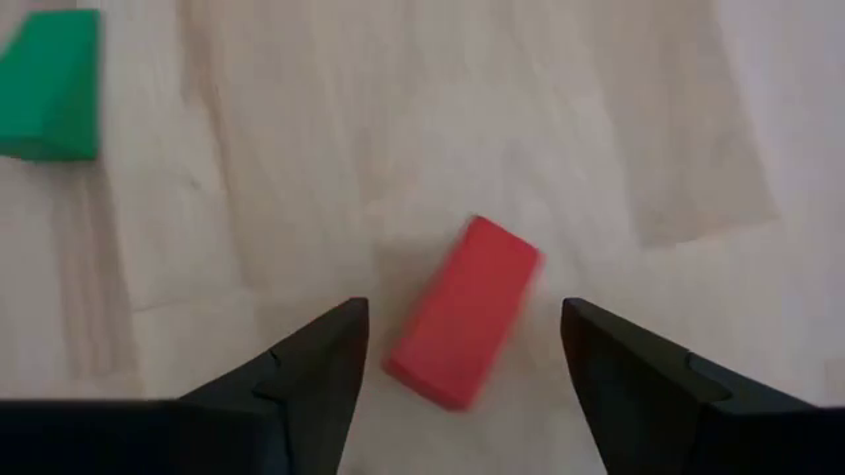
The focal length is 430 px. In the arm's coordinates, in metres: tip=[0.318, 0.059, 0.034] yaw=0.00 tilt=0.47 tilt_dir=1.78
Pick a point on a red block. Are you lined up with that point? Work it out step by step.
Red block: pixel (465, 310)
Going straight down, the gripper lands at: (467, 306)
Error right in the image ~ 0.000 m
Error up in the image ~ -0.001 m
Image right, in the arm's axes = (cos(yaw), sin(yaw)) = (cos(0.00), sin(0.00)) = (1.000, 0.000)
Image up, in the arm's axes = (-sin(yaw), cos(yaw)) = (0.000, 1.000)
Move = error right * image right + error up * image up = 0.000 * (1.000, 0.000) + (-0.001) * (0.000, 1.000) = (0.000, -0.001) m
New position = tip + move = (0.318, 0.059) + (0.000, -0.001) = (0.318, 0.058) m
Distance to move = sqrt(0.000**2 + (-0.001)**2) = 0.001 m
Lined up (within 0.02 m)? 0.001 < 0.02, so yes
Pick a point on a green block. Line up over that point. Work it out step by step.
Green block: pixel (49, 86)
Going straight down, the gripper lands at: (467, 306)
Error right in the image ~ -0.146 m
Error up in the image ~ 0.076 m
Image right, in the arm's axes = (cos(yaw), sin(yaw)) = (cos(0.00), sin(0.00)) = (1.000, 0.000)
Image up, in the arm's axes = (-sin(yaw), cos(yaw)) = (0.000, 1.000)
Move = error right * image right + error up * image up = -0.146 * (1.000, 0.000) + 0.076 * (0.000, 1.000) = (-0.146, 0.076) m
New position = tip + move = (0.318, 0.059) + (-0.146, 0.076) = (0.172, 0.135) m
Distance to move = sqrt((-0.146)**2 + 0.076**2) = 0.165 m
Already lined up (within 0.02 m)? 0.165 >= 0.02, so no
